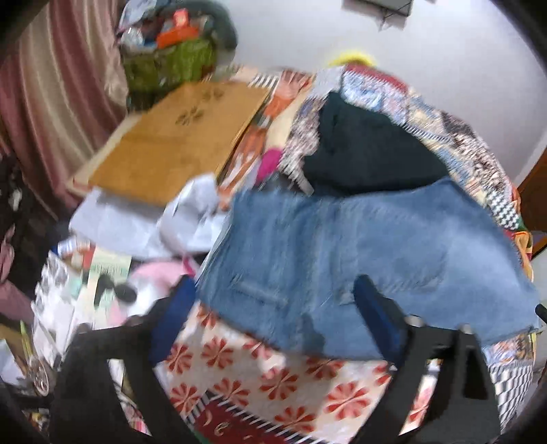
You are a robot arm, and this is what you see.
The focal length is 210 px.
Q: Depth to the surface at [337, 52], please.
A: 0.985 m.
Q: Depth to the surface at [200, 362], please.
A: 0.171 m.
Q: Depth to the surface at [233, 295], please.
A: 0.168 m.
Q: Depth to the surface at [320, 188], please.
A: 0.310 m.
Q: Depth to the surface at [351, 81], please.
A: 0.509 m.
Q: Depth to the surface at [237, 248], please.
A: 0.197 m.
